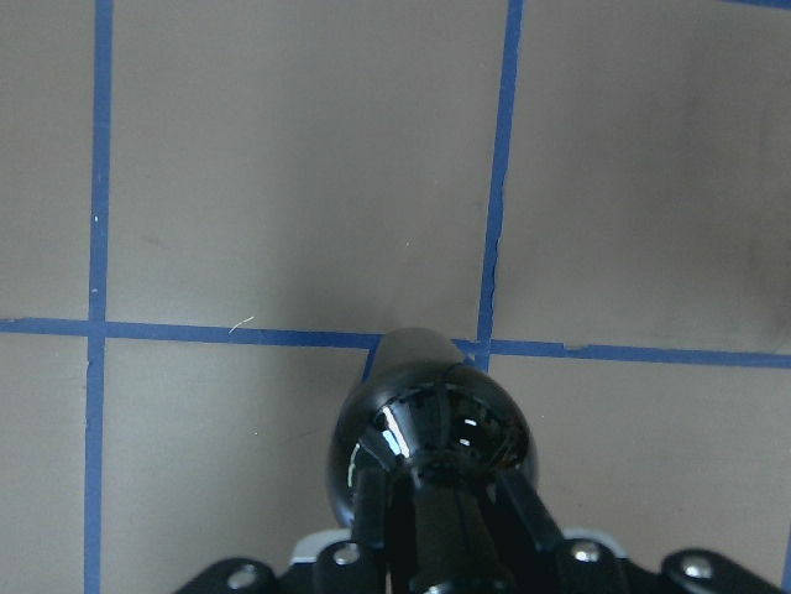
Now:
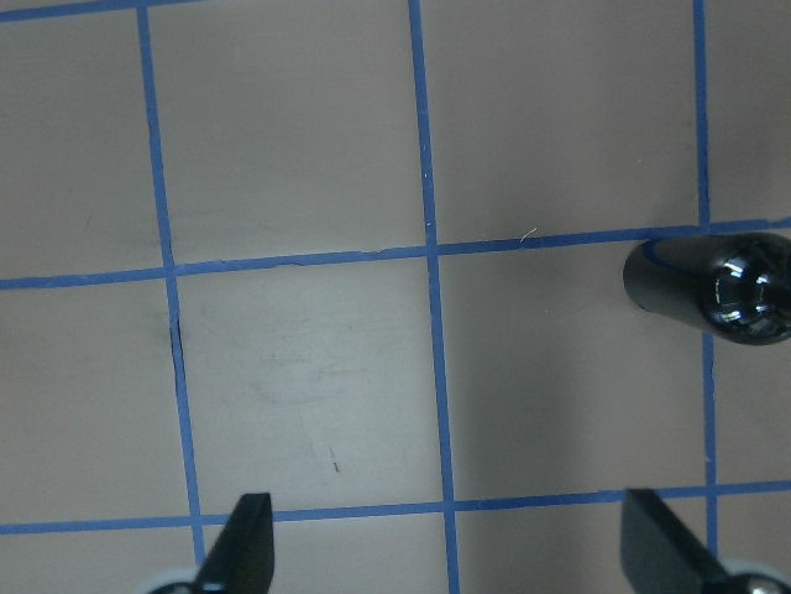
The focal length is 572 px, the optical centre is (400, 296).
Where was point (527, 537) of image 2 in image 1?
out of view
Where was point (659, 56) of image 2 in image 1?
[450, 104]
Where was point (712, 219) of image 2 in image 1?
[494, 335]
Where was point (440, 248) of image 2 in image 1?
[109, 326]
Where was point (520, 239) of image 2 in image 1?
[230, 329]
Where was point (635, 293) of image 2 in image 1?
hidden
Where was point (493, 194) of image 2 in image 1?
[196, 261]
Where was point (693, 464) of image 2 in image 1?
out of view
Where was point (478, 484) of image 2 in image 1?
out of view
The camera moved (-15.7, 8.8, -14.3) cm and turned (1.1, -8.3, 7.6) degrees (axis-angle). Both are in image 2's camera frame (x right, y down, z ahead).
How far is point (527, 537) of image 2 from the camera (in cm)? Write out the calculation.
Match in image 1: out of view, so can't triangulate
Depth by eye ≈ 53.3 cm
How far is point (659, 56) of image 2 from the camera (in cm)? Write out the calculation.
Match in image 1: (450, 104)
Lens distortion: small
Without the rotation = (450, 104) rotated by (-1.1, 8.3, -7.6) degrees = (509, 102)
Shift in x = 509 − 659 = -150 px
Pixels from centre = 509 − 400 = 109 px
Depth = (focal length × move right − pixels from centre × move ahead) / shift = (572 × (-15.7) − 109 × (-14.3)) / (-150) = (-8980.4 − (-1558.7)) / (-150) = -7421.7 / (-150) = 49.5 cm
